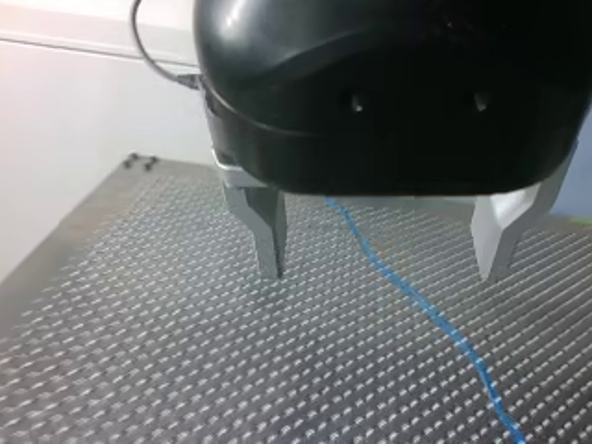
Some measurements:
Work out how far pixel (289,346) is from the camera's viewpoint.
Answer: 21.7 in
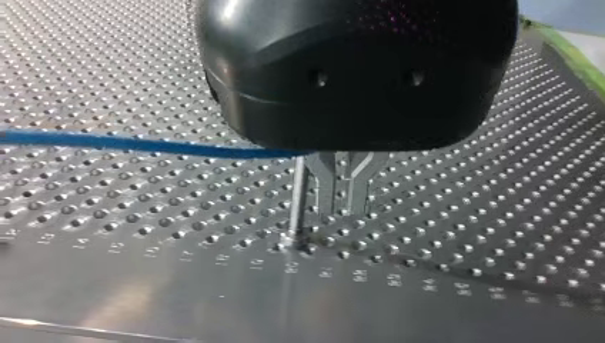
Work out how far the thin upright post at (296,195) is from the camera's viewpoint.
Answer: 9.7 in
